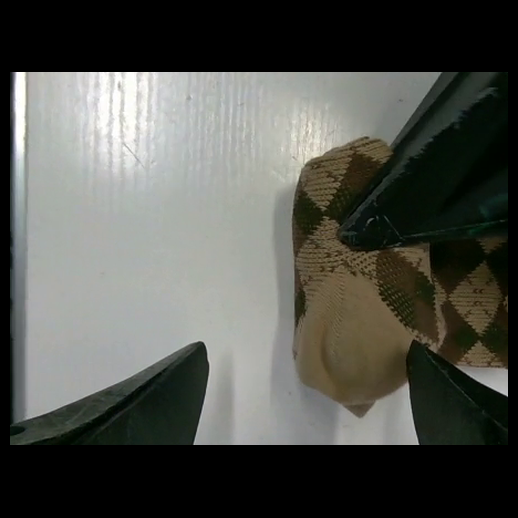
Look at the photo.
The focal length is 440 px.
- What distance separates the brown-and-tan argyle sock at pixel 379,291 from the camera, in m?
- 0.158 m
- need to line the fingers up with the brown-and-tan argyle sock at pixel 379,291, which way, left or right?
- right
